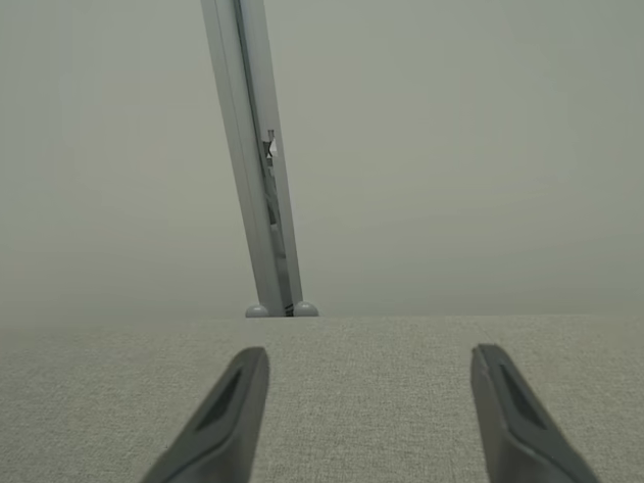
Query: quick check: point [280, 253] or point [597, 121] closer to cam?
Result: The closer one is point [597, 121].
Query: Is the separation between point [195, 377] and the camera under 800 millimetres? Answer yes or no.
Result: yes
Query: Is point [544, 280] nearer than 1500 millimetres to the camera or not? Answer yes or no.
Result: yes
